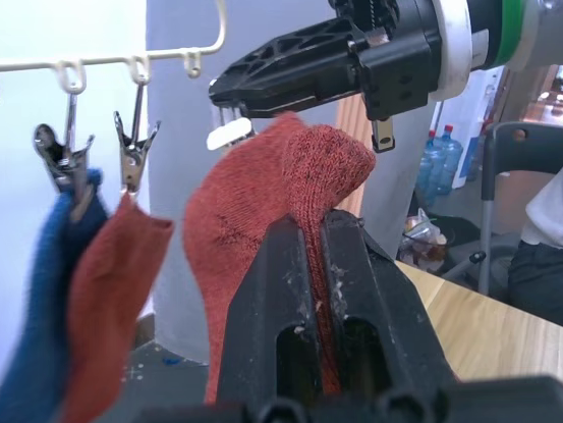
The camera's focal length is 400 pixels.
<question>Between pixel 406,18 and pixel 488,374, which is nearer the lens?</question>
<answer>pixel 406,18</answer>
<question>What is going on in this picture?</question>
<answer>A black gripper holds a piece of reddish knit fabric near a hanging rack with clips, while another robot arm reaches in from the upper right.</answer>
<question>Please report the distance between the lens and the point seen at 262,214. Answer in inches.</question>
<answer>4.4</answer>
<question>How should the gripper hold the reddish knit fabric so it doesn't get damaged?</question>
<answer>Gently, without pulling or snagging it</answer>
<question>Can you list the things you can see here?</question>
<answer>There are reddish and blue fabric items, metal clips, a white hanging rack, black robot grippers, a wooden table, a chair and blue water bottles.</answer>
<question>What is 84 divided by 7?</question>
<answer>12</answer>
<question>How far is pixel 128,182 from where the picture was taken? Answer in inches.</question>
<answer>8.2</answer>
